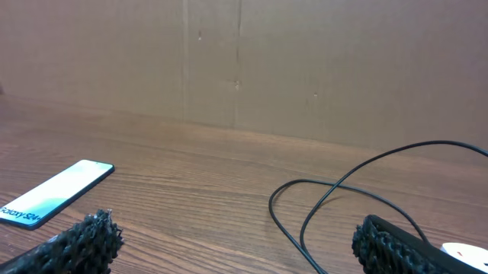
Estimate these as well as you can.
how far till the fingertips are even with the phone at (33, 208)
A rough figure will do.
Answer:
I'd say 0.20 metres.
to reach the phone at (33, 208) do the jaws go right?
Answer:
No
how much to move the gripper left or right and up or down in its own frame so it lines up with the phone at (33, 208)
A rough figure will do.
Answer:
It's 0.30 metres to the left and 0.17 metres down.
